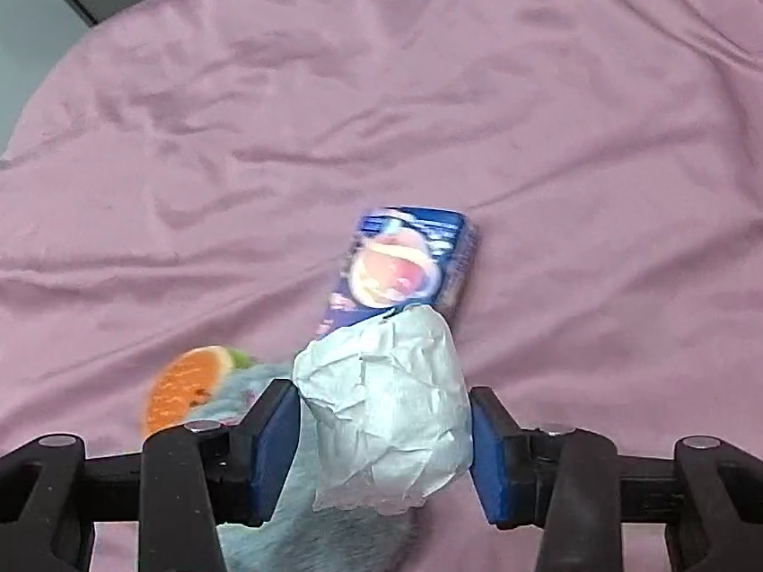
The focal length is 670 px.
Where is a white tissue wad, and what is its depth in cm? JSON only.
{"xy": [385, 391], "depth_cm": 12.6}
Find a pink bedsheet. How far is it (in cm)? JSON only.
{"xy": [758, 173], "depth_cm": 23.5}
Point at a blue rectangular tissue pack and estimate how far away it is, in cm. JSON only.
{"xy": [409, 254], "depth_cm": 26.1}
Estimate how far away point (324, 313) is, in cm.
29.2
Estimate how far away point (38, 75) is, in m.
1.420
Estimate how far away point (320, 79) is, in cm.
38.9
